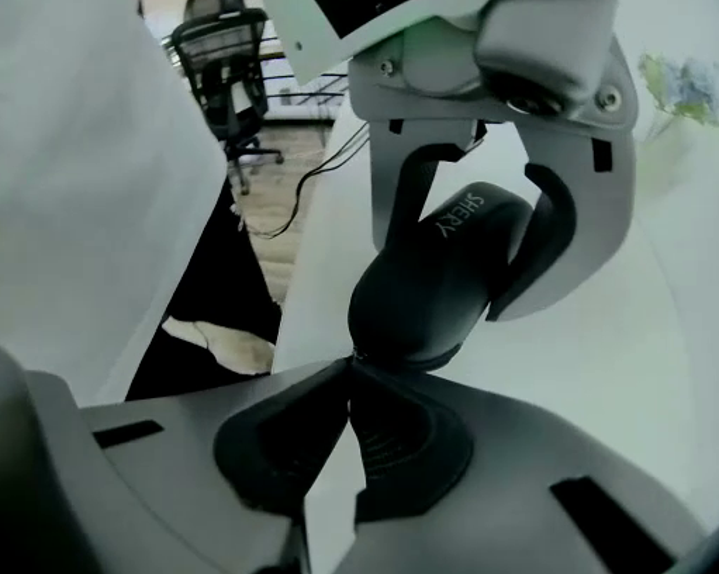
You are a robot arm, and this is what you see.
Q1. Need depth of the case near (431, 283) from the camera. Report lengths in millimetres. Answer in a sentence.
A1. Looking through the camera, the case near (431, 283) is about 98 millimeters away.

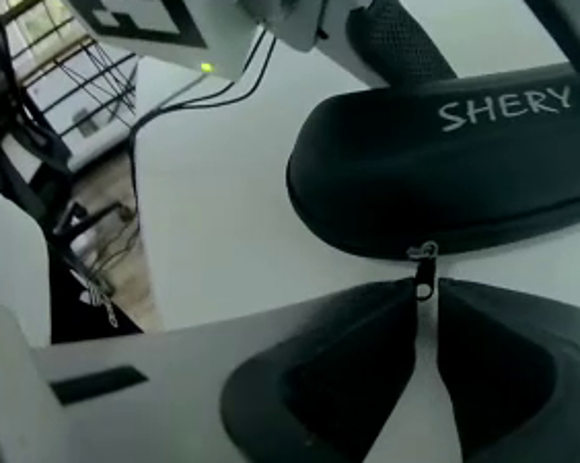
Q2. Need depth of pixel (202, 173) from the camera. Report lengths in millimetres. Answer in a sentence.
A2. Looking through the camera, pixel (202, 173) is about 220 millimeters away.

